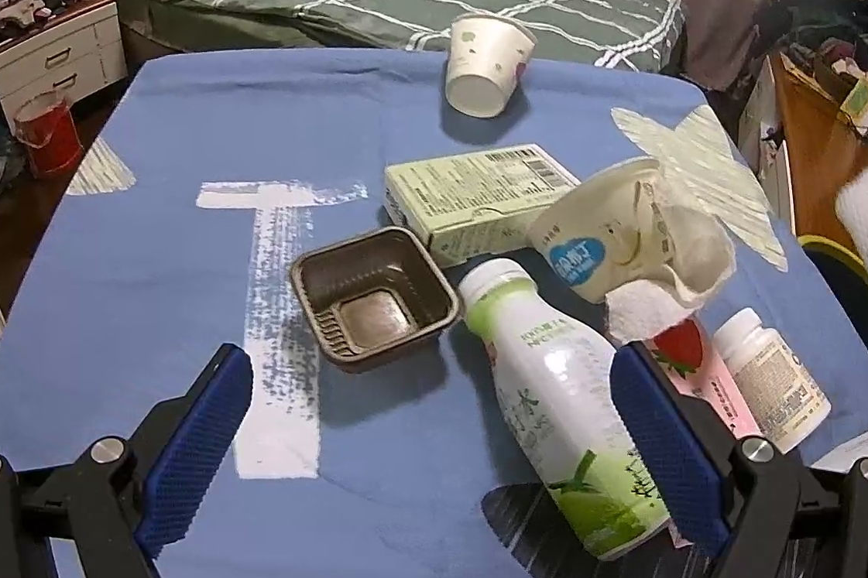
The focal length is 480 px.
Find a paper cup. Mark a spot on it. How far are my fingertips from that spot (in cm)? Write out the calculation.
Where the fingertips would meet: at (424, 349), depth ≈ 13.1 cm
Paper cup: at (492, 48), depth ≈ 39.8 cm
Ahead = object depth − fingertip depth = 39.8 − 13.1 = 26.7 cm
Right of the fingertips ≈ 5.9 cm
Down from the fingertips ≈ -19.1 cm
Straight-line distance = √(ahead² + right² + down²) = √(26.7² + 5.9² + (-19.1)²) = 33.4 cm
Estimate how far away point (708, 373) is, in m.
0.20
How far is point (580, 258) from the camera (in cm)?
24.1
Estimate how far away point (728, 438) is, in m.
0.07
